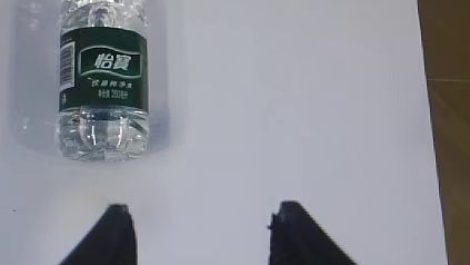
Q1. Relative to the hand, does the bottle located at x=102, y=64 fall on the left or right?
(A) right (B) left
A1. (B) left

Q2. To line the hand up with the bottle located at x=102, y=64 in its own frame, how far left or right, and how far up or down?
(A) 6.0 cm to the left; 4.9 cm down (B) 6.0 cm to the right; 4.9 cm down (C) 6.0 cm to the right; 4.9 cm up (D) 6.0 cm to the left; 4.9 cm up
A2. (A) 6.0 cm to the left; 4.9 cm down

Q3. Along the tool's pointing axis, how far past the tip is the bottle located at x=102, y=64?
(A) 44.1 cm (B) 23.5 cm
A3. (B) 23.5 cm

